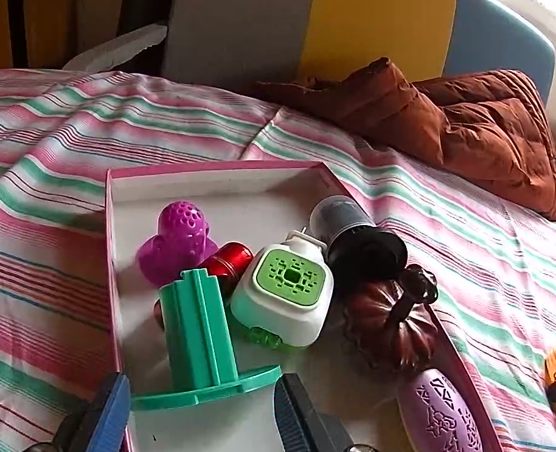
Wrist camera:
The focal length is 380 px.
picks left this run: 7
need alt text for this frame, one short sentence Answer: An open box of small colorful objects sits on a striped cloth, with gripper fingers at the bottom edge.
what depth is the red cylinder @ <231, 261> at
I need it in millimetres. Answer: 218 millimetres.
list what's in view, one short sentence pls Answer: A pink-rimmed box holding a green upright piece on a flat base, a white and green object, a brown pumpkin-shaped item, a red cylinder, a grey and black cylinder and two purple items, plus striped fabric and a puffy brown item behind.
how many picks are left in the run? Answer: 7 picks
Check: the spot at pixel <366, 29> nearer than 2000 millimetres to camera? Write 1 for yes and 0 for no. Answer: 1
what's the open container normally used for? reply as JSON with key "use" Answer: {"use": "holding and storing small items"}
